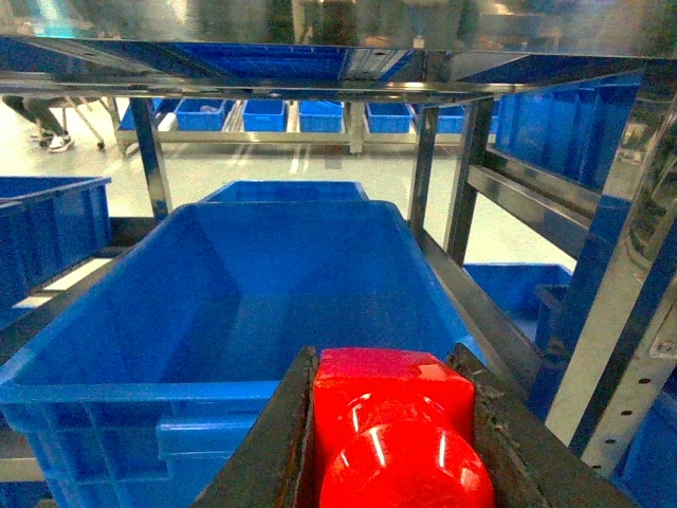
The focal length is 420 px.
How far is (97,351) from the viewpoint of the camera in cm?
37.5

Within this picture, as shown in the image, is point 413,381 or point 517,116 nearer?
point 413,381

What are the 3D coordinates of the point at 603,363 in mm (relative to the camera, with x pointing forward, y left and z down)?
(386, -237, 91)

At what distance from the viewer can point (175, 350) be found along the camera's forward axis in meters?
0.559

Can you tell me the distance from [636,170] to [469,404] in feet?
1.018

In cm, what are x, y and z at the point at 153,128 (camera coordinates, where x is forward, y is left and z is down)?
(99.5, 44.6, -31.9)

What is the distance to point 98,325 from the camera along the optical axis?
0.378 m

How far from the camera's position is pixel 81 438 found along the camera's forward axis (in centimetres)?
28.2

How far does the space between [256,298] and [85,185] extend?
0.570 m

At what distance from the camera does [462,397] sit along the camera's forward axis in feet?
0.263

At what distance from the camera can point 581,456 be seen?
20.35 inches

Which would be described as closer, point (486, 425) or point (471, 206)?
point (486, 425)

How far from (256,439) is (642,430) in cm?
66.1

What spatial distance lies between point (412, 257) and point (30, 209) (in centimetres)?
73.5

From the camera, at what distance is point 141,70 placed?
461 millimetres

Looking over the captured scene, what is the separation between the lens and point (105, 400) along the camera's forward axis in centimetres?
26.1

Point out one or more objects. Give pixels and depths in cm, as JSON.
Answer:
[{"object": "shelf", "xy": [456, 189], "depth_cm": 104.2}, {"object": "red block", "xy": [394, 423], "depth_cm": 7.0}, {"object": "big dark blue crate", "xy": [264, 307], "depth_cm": 68.3}]

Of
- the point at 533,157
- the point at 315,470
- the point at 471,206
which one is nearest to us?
the point at 315,470
